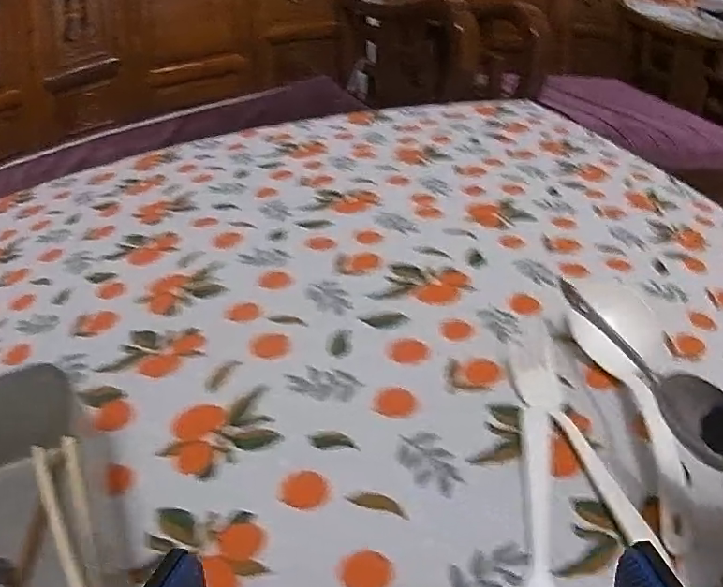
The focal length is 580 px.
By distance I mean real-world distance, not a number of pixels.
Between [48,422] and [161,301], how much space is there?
0.132m

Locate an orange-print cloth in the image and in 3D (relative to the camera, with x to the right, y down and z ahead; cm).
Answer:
(320, 286), at (-2.6, -0.5, 37.1)

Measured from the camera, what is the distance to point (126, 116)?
3.717ft

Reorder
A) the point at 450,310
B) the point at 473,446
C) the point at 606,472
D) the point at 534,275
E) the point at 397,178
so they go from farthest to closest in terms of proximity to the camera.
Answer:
1. the point at 397,178
2. the point at 534,275
3. the point at 450,310
4. the point at 473,446
5. the point at 606,472

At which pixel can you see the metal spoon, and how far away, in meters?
(690,407), 0.177 meters

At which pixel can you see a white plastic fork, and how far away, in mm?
(536, 510), 225 mm

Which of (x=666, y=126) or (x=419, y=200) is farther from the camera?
(x=666, y=126)

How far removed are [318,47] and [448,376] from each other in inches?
44.00

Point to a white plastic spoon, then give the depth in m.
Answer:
[639,323], 0.305 m

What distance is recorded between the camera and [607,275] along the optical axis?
0.380 meters

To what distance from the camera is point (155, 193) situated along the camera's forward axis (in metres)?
0.513

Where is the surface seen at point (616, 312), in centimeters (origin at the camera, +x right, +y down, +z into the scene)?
(14.7, 0.7, 31.0)

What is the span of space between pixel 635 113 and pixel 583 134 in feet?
1.793

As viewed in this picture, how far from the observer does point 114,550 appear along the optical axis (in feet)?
0.693

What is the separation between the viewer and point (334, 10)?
1.212 meters

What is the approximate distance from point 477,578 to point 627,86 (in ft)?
4.808

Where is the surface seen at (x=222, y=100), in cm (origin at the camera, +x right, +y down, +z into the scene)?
(-30.4, -42.7, 118.6)

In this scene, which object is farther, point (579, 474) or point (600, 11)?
point (600, 11)

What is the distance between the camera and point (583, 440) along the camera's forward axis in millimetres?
249

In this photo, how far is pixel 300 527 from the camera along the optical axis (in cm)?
22.3

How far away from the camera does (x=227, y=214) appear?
1.529 ft
